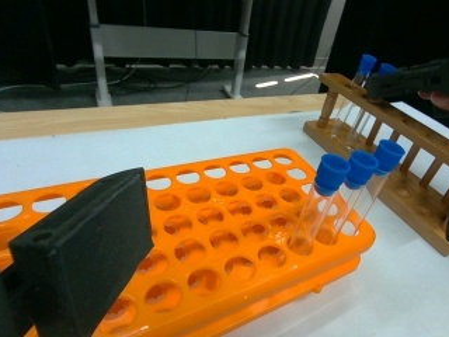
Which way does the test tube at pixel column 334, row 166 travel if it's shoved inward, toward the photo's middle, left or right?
Left.
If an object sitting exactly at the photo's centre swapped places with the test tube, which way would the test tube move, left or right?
Left.
